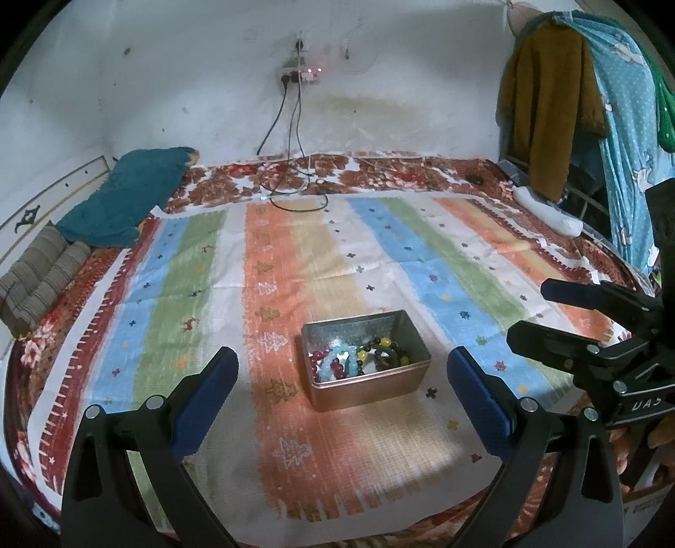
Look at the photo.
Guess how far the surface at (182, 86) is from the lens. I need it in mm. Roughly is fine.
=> about 706 millimeters
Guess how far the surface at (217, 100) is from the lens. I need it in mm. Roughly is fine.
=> about 801 millimeters
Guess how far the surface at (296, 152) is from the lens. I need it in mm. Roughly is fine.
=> about 1039 millimeters
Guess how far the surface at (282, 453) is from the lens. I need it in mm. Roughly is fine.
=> about 229 millimeters
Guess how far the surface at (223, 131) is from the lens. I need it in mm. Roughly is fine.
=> about 897 millimeters
